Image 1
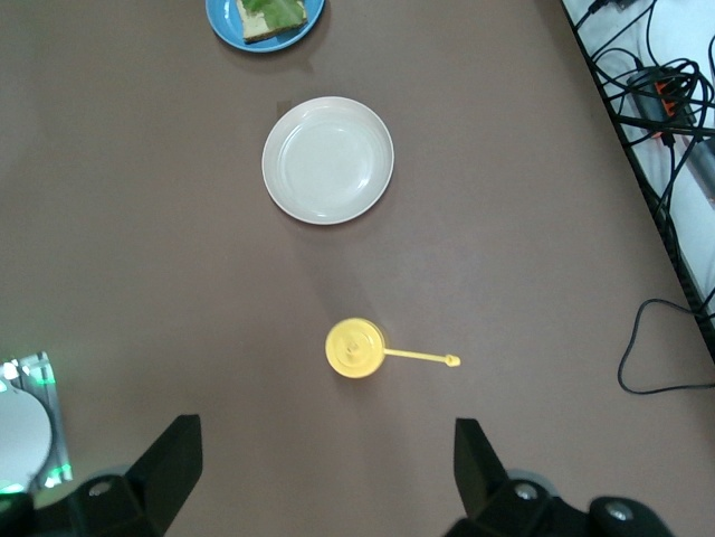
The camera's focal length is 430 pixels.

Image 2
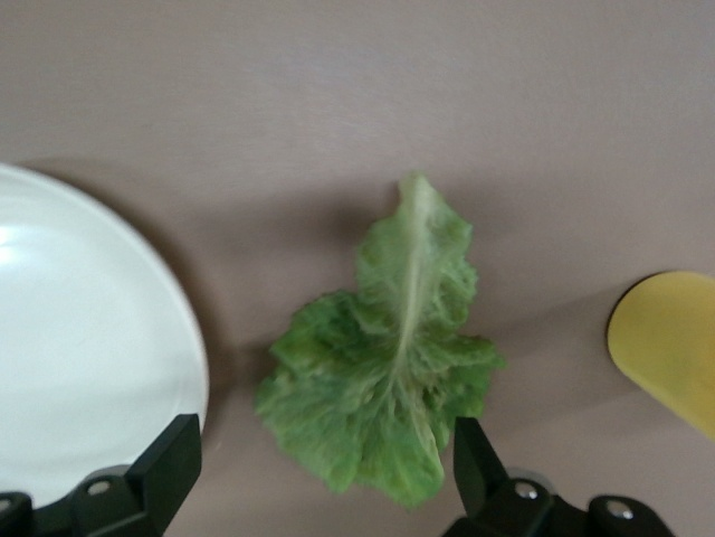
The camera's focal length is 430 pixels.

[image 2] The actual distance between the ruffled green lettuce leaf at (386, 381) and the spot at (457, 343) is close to 4 centimeters.
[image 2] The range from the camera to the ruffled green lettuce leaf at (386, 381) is 22 centimeters.
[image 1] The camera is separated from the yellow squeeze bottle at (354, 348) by 45 centimeters.
